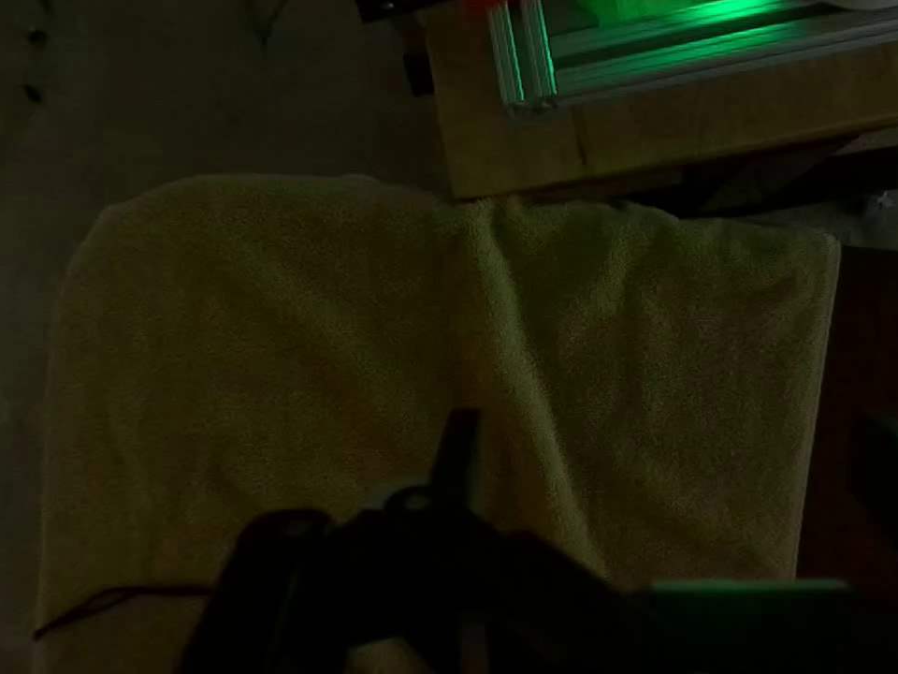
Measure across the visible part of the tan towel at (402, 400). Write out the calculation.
Physical span ≈ 56.5 cm
Edge pixels: (47, 400), (818, 400)
Span in pixels = 818 − 47 = 771 px
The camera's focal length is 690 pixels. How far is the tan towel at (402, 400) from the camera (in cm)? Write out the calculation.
Distance = focal length × physical span ÷ span in pixels = 690 × 56.5 ÷ 771 = 50.6 cm
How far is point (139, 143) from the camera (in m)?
1.268
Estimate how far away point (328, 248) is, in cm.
52.1
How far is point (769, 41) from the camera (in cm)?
49.6
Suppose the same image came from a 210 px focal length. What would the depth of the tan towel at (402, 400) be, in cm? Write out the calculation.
Distance = focal length × physical span ÷ span in pixels = 210 × 56.5 ÷ 771 = 15.4 cm
